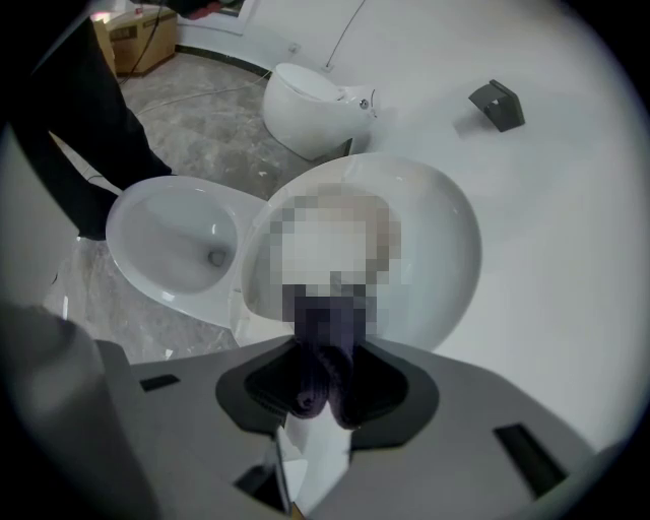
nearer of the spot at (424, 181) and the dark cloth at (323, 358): dark cloth at (323, 358)
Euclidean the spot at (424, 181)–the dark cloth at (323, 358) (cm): 18.8
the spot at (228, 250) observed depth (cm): 54.9
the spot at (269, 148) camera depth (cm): 86.8
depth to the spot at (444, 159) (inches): 16.3
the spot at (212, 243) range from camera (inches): 20.5
